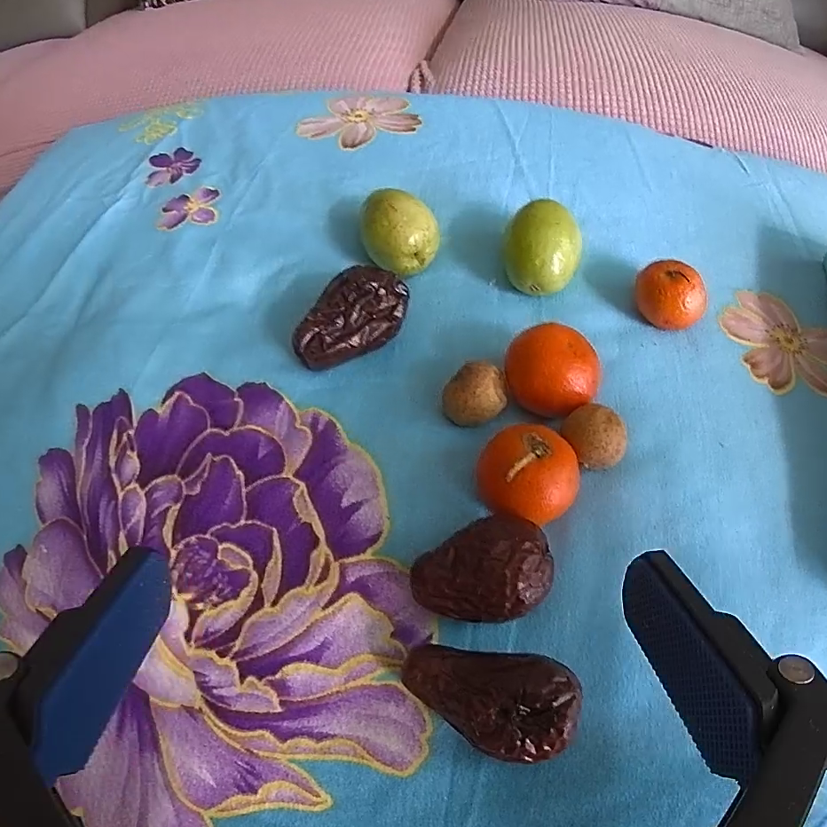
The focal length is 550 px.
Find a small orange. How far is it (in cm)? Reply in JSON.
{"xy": [528, 468], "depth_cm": 17.4}
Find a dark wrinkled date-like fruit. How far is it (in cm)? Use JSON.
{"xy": [514, 704], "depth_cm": 12.9}
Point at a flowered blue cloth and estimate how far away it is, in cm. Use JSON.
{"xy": [99, 384], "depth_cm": 22.4}
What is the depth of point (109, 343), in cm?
24.0
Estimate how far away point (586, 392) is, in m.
0.200
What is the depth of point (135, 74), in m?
0.491
